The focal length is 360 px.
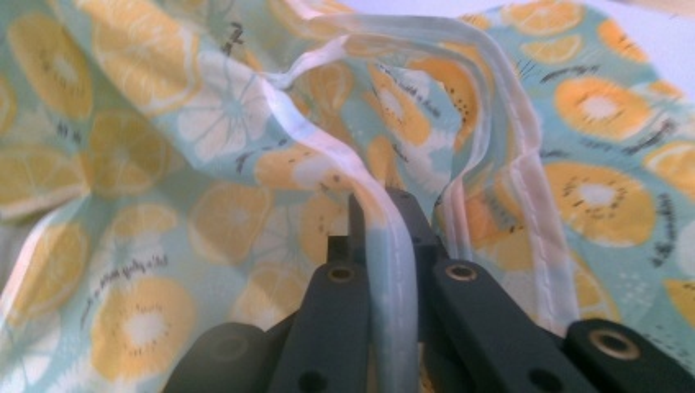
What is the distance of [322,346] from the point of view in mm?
56

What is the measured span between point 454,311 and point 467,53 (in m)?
0.11

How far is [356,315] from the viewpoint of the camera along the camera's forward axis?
63 mm

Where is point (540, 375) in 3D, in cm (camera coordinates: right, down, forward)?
(2.8, 2.6, 5.1)

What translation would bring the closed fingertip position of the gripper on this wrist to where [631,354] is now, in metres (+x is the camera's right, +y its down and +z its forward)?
(0.036, 0.018, -0.057)

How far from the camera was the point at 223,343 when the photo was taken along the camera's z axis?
0.197 feet

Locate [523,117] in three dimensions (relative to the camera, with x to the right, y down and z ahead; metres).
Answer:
(0.065, -0.029, 0.131)

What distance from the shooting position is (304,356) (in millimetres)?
54

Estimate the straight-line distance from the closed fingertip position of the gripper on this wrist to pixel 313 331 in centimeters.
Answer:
5.8

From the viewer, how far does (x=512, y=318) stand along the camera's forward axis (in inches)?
2.40

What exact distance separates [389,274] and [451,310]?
18 mm

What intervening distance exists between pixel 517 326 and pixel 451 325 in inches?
0.43

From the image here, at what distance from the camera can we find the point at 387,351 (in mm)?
72

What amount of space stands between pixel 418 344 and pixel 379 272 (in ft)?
0.06

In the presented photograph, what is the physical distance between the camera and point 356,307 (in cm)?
6.4

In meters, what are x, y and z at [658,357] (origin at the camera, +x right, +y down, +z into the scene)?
(0.048, 0.025, 0.055)

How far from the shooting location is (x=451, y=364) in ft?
0.22

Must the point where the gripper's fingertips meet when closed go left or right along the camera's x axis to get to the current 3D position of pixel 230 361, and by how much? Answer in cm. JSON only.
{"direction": "left", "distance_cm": 2.7}

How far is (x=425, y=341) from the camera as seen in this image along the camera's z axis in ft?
0.24

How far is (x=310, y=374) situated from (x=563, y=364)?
0.118ft
